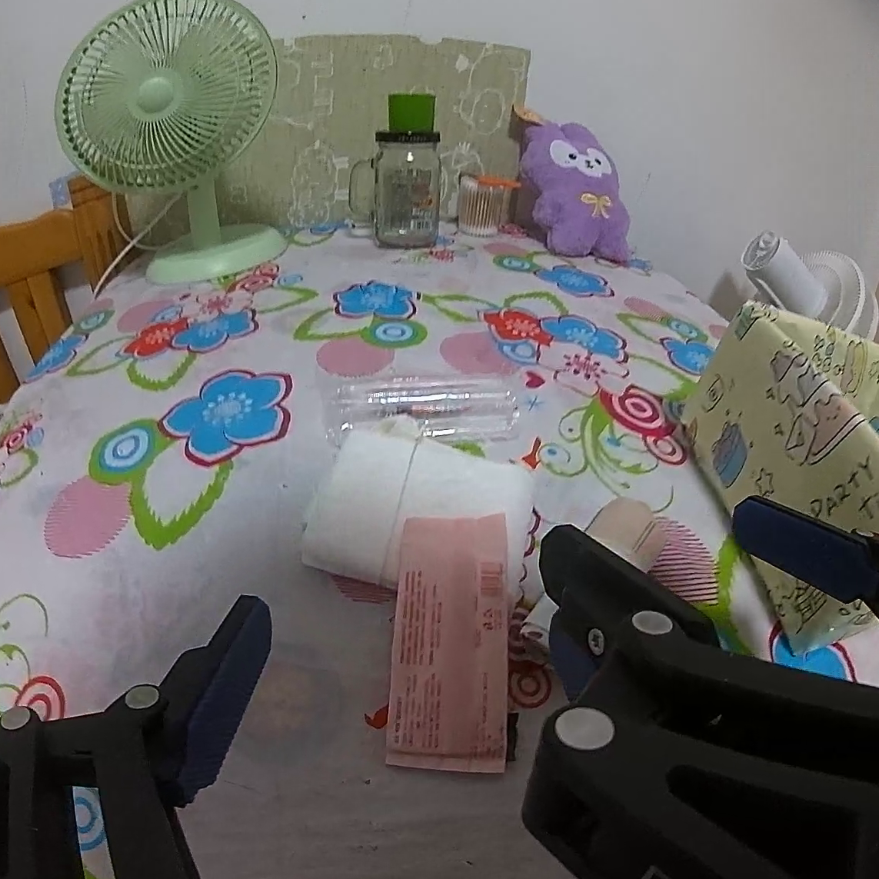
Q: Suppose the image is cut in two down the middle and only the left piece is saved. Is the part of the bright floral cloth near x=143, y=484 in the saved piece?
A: yes
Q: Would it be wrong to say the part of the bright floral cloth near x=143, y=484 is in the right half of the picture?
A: yes
